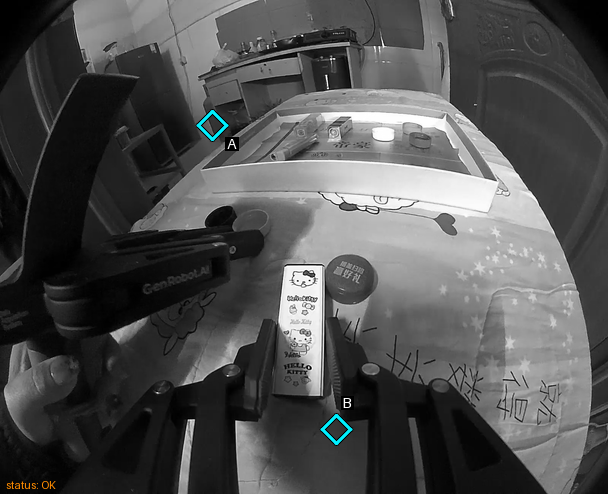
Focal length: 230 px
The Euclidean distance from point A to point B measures 249.0 cm.
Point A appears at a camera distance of 188.9 cm.
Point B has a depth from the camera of 9.2 cm.
